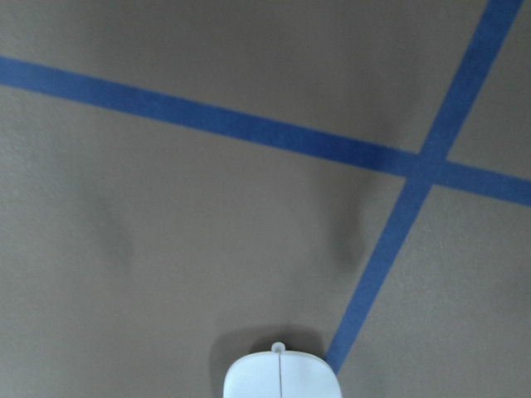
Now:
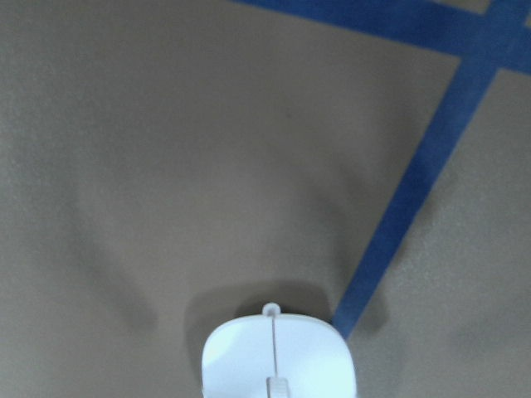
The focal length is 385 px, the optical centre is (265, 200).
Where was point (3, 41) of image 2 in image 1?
[107, 162]
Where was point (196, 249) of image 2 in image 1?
[223, 299]
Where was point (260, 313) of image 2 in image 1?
[270, 349]
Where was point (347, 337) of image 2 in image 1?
[338, 371]
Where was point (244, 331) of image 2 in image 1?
[257, 363]
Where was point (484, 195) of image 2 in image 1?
[433, 265]
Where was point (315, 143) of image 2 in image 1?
[311, 228]
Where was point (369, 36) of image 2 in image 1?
[345, 164]
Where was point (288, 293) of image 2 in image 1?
[291, 334]
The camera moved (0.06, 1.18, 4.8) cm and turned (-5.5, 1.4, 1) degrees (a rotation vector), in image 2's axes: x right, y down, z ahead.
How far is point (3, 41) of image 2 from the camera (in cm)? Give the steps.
Same point in image 1: (107, 162)
Lens distortion: small
Corrected for the turn = (107, 162) rotated by (5.5, -1.4, -1) degrees = (93, 127)
Shift in x = 93 − 3 = 90 px
Pixels from centre = 93 − 265 = -172 px
Depth = (focal length × move right − pixels from centre × move ahead) ÷ shift = (385 × 0.06 − (-172) × 4.8) ÷ 90 = (23.1 − (-825.6)) ÷ 90 = 848.7 ÷ 90 = 9.4 cm
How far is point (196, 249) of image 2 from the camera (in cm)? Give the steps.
Same point in image 1: (223, 299)
Lens distortion: small
Corrected for the turn = (223, 299) rotated by (5.5, -1.4, -1) degrees = (216, 261)
Shift in x = 216 − 196 = 20 px
Pixels from centre = 216 − 265 = -49 px
Depth = (focal length × move right − pixels from centre × move ahead) ÷ shift = (385 × 0.06 − (-49) × 4.8) ÷ 20 = (23.1 − (-235.2)) ÷ 20 = 258.3 ÷ 20 = 12.9 cm
